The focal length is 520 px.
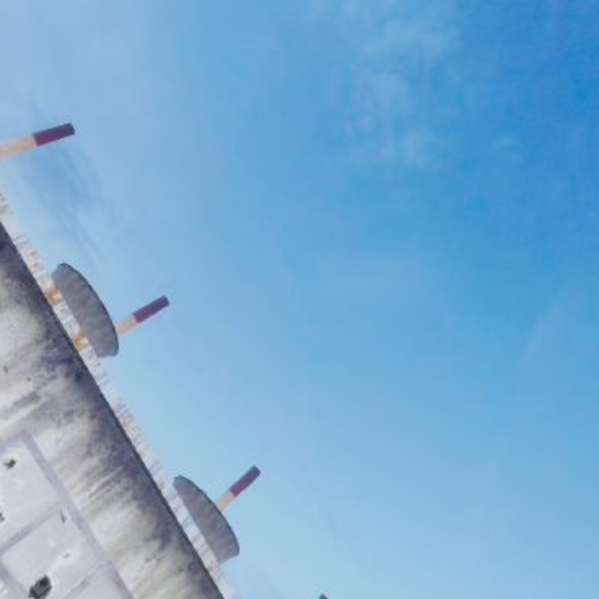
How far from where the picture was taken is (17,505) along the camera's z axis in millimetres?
20490

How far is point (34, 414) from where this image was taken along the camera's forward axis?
675cm

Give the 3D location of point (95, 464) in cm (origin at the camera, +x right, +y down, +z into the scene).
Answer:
(-286, 228, 717)

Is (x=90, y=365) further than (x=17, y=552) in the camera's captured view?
No

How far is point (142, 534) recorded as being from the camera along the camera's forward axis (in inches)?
295

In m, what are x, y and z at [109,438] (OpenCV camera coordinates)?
(-2.72, 1.96, 7.32)

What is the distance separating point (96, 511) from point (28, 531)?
851mm

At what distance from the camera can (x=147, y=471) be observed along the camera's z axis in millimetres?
7341

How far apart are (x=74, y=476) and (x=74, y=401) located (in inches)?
39.0

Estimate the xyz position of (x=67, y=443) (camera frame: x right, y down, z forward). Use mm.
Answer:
(-3162, 1938, 6968)

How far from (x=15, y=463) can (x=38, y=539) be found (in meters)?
3.24

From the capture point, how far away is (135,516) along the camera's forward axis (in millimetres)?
7447

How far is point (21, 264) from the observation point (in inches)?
266

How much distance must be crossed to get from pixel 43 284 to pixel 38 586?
4141 cm

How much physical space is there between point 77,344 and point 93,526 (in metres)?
2.52

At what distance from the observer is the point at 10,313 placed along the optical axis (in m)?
6.68

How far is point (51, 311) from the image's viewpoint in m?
6.84

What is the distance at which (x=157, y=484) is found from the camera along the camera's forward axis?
7.27 meters

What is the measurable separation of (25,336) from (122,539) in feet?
10.3
